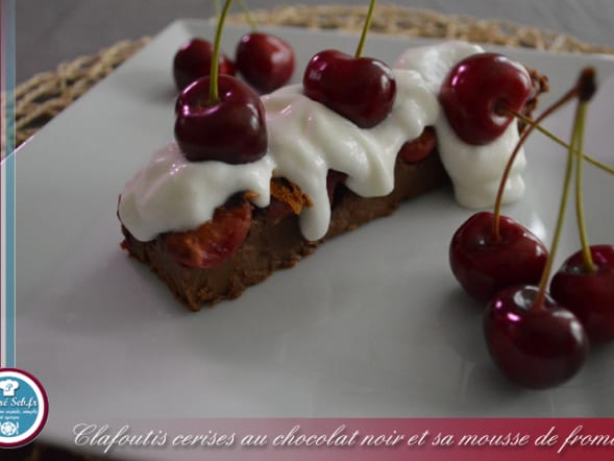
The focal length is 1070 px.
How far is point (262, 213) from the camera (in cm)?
26.7
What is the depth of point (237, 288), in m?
0.27
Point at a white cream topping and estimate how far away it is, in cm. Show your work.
Pixel: (324, 151)
Edge pixels: (121, 201), (512, 123)
Size in the image = sqrt((512 - 121)^2 + (201 - 123)^2) = 399 px
Physical size ≈ 10.1 cm
Depth = focal length * physical size / size in the image = 1070 * 10.1 / 399 = 27.1 cm
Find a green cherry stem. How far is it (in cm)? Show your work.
Pixel: (565, 194)
Edge pixels: (540, 307), (588, 69)
Size in the image = sqrt((588 - 540)^2 + (307 - 69)^2) = 243 px
Physical size ≈ 5.1 cm
Depth = focal length * physical size / size in the image = 1070 * 5.1 / 243 = 22.5 cm
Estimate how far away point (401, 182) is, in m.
0.30
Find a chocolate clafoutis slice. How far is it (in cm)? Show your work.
Pixel: (309, 183)
Edge pixels: (124, 248), (546, 89)
Size in the image = sqrt((546 - 124)^2 + (248 - 89)^2) = 451 px
Physical size ≈ 11.4 cm
Depth = focal length * physical size / size in the image = 1070 * 11.4 / 451 = 27.0 cm
